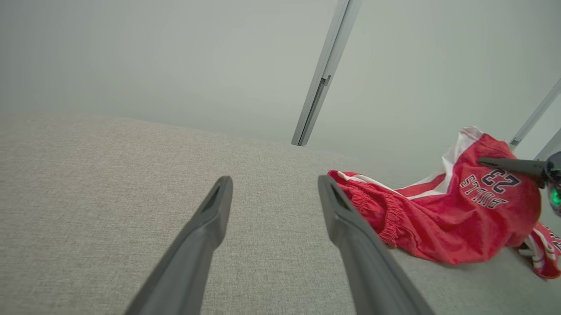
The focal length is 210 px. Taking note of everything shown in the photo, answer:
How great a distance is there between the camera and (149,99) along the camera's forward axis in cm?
66.9

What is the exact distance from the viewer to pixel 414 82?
0.782 metres

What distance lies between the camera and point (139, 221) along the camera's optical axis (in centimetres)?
20.9

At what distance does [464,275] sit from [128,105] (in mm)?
886

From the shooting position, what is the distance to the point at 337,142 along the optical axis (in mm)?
872

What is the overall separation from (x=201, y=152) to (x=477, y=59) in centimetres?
103.2

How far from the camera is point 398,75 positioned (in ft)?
2.493

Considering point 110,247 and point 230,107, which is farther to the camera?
point 230,107

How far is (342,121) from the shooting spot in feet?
2.715

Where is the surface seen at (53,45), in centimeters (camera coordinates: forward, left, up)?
(55.2, 61.9, 33.8)

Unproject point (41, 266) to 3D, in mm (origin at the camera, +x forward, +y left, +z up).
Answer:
(154, 181, -76)

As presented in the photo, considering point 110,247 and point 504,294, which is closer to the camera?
point 110,247

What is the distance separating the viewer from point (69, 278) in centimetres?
15.3

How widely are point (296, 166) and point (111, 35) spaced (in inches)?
25.11

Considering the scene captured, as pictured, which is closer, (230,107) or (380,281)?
(380,281)

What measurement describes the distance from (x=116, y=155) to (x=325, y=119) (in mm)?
680

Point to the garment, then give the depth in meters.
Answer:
(438, 223), 0.281 meters

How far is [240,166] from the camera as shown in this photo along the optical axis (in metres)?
0.335
